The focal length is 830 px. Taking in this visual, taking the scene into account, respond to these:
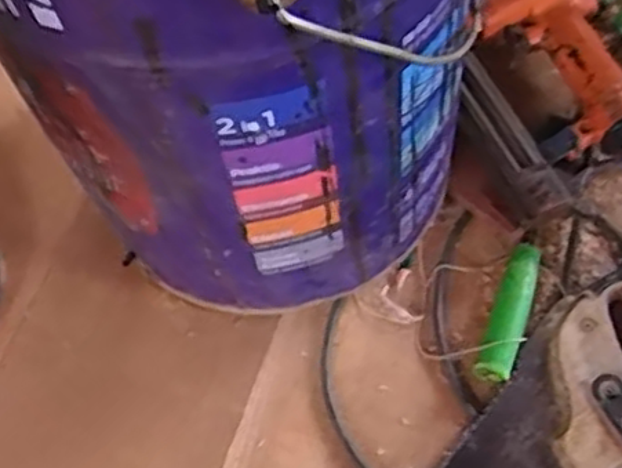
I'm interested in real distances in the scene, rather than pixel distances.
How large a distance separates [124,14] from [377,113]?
0.139 m

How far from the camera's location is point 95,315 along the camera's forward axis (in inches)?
23.41

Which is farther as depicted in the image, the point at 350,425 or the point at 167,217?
the point at 350,425

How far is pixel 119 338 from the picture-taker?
1.920 feet

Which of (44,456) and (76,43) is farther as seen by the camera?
(44,456)

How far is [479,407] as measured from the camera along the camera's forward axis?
545 millimetres

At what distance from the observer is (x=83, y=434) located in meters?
0.550

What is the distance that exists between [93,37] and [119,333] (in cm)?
28.2

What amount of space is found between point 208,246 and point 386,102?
147 mm

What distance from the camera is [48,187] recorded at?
2.129 feet

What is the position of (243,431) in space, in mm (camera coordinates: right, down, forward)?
(-46, 133, 550)

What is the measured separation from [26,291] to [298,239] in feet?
0.753

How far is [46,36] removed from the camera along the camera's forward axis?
1.191 feet

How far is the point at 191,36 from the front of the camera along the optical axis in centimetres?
34.4

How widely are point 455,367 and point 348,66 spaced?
26.4cm

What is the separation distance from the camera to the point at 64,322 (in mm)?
593

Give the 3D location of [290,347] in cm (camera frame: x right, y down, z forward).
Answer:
(-1.4, 8.0, 58.0)

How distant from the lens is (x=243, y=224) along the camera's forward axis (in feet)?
1.543

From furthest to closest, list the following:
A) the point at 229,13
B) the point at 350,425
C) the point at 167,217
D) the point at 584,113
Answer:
the point at 584,113 → the point at 350,425 → the point at 167,217 → the point at 229,13

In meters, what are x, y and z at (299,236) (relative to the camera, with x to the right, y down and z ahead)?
(-0.006, 0.002, 0.497)

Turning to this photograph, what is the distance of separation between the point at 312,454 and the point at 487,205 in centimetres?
22.1

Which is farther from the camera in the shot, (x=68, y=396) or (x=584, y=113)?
(x=584, y=113)

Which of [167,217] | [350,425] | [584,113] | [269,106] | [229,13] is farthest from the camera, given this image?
[584,113]
